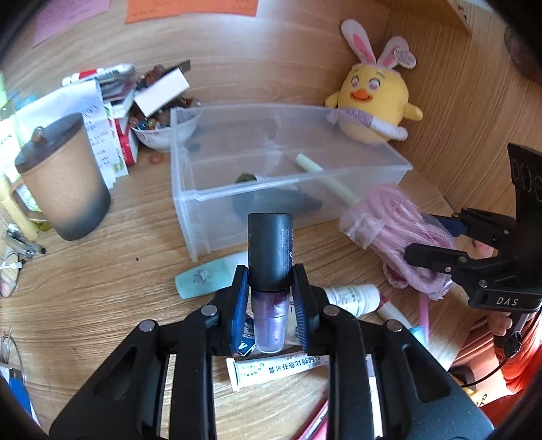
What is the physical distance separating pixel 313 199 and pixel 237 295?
0.116 meters

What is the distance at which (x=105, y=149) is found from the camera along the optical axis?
7.42 inches

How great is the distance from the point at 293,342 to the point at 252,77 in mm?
391

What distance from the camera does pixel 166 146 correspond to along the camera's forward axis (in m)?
0.248

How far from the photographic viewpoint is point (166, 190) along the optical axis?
0.730 feet

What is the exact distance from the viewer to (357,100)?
0.318 meters

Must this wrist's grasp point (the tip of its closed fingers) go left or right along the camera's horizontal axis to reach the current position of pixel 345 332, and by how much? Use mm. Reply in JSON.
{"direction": "right", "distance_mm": 27}

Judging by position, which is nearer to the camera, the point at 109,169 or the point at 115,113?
the point at 115,113

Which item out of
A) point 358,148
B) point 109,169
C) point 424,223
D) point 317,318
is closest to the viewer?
point 317,318

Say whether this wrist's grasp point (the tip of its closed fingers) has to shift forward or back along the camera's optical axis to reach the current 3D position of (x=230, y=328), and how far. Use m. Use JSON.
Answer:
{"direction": "back", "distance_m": 0.059}

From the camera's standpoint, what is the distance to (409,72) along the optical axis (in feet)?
0.956

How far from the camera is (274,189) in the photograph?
14.5 cm

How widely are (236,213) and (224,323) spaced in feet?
0.297

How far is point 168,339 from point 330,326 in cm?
6.2

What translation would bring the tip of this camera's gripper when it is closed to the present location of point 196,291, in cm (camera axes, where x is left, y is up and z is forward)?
(5.7, -2.1, 1.6)

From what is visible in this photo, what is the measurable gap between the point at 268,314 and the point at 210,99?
34.6 cm

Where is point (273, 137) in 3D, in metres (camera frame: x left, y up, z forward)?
(-0.003, 0.120, 0.290)

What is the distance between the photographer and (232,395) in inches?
4.12

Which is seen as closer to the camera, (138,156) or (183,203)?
(183,203)

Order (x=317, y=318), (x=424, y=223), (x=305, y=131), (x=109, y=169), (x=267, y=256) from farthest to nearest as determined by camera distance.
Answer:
(x=305, y=131), (x=109, y=169), (x=424, y=223), (x=267, y=256), (x=317, y=318)

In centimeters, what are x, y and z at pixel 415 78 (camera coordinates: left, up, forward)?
(-30.7, 30.1, 28.5)

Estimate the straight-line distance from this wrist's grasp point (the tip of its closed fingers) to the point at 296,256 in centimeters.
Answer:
6.6

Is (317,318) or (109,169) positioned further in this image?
(109,169)

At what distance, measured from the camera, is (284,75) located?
0.330 metres

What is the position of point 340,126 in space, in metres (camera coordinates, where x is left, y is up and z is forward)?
(-0.112, 0.150, 0.299)

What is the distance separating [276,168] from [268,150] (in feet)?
0.147

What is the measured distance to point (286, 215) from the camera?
110 millimetres
